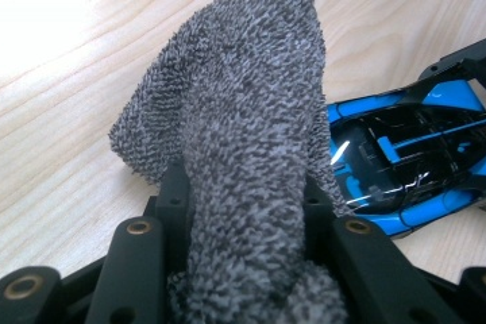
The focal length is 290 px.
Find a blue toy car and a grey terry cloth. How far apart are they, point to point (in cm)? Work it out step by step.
Blue toy car: at (411, 131), depth ≈ 12.2 cm
Grey terry cloth: at (224, 110), depth ≈ 7.5 cm
Gap across the image ≈ 8.1 cm
Depth gap = 12.2 - 7.5 = 4.7 cm
Distance = √(gap across the image² + depth gap²) = √(8.1² + 4.7²) = 9.4 cm
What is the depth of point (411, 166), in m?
0.117
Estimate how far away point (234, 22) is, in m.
0.083
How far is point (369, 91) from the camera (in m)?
0.177
